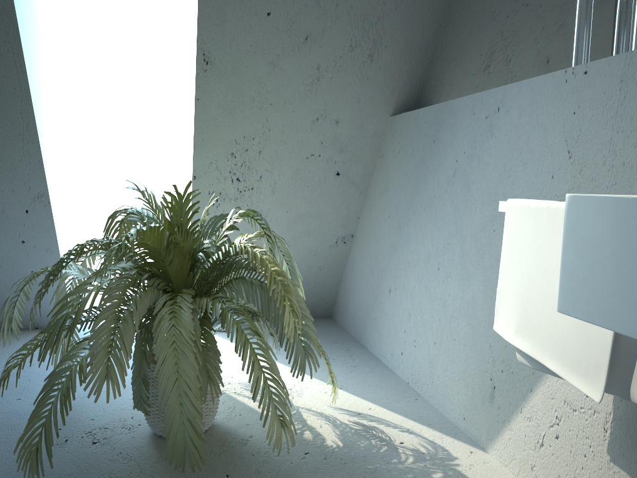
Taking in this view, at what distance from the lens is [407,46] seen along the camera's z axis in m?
2.48

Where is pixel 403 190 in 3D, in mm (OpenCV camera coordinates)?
(393, -226, 2564)

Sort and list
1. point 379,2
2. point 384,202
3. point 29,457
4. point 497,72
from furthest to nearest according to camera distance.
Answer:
point 384,202
point 379,2
point 497,72
point 29,457

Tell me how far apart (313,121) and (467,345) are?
4.18ft

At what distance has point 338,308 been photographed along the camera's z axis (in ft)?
11.7

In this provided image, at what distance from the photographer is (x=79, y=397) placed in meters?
2.27

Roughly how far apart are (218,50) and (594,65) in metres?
1.49

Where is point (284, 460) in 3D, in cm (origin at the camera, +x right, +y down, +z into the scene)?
(-11, 72, 180)

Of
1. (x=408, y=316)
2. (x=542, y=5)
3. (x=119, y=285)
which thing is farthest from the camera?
(x=408, y=316)

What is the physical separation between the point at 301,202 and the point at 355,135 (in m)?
0.48

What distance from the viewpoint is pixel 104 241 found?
1.79 metres

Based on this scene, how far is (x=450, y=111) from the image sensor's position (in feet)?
7.00

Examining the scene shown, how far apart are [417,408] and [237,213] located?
1.07 m

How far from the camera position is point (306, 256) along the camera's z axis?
3279mm

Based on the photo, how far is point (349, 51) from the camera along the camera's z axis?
8.02 feet

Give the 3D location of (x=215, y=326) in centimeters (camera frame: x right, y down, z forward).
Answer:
(-64, 54, 342)

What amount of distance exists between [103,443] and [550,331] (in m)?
1.48

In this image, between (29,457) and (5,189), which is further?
(5,189)

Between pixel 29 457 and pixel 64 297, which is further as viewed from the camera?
pixel 64 297

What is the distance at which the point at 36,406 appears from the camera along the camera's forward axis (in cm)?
146

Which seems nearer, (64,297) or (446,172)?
(64,297)

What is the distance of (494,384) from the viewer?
1.85 m

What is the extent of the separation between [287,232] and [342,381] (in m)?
0.95
